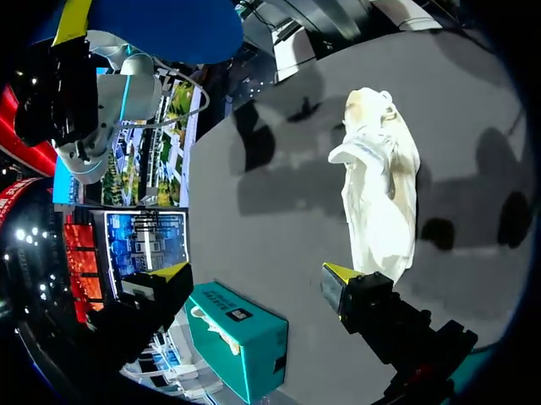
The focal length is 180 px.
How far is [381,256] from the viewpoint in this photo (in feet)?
0.55

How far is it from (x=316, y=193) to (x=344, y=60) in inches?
11.83

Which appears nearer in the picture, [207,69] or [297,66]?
[297,66]

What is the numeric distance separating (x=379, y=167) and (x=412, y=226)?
9.1 cm

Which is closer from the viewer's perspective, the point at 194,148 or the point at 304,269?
the point at 304,269

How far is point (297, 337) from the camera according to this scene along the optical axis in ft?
1.11

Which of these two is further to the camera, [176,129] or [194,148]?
[176,129]

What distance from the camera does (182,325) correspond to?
3478mm

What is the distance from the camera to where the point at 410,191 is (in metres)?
0.15

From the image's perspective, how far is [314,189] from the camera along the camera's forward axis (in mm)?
334

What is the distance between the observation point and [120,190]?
1.77 metres

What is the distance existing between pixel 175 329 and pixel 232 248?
484.0cm

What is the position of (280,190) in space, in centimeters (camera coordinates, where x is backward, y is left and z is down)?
(-39.9, -3.4, -2.6)

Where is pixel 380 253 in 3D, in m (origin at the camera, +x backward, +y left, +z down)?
(-0.168, -0.133, 0.059)

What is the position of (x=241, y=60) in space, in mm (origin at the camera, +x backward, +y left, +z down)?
(-1967, 340, -2047)

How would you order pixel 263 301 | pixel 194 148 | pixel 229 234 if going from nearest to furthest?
pixel 263 301
pixel 229 234
pixel 194 148

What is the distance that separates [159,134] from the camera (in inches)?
81.15

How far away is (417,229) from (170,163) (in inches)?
100.51

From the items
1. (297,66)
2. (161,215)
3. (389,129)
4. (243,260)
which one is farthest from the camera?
(161,215)

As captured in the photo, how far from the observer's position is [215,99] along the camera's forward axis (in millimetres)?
2369

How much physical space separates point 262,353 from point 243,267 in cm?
25.8

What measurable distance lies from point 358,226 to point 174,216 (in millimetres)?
4368

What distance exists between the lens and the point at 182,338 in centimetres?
334.4
